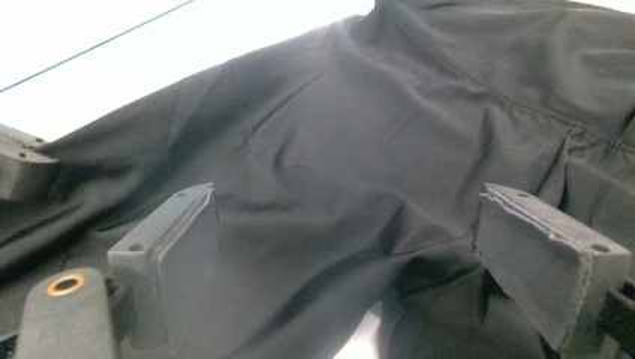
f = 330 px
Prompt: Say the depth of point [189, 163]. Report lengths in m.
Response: 0.189 metres

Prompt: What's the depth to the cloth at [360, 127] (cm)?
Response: 19.9 centimetres

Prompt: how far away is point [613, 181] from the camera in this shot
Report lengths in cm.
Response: 15.2 centimetres

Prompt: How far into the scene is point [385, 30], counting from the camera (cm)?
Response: 25.6 centimetres

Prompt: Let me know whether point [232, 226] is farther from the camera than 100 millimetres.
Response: yes

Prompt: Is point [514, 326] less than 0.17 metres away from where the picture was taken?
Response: yes

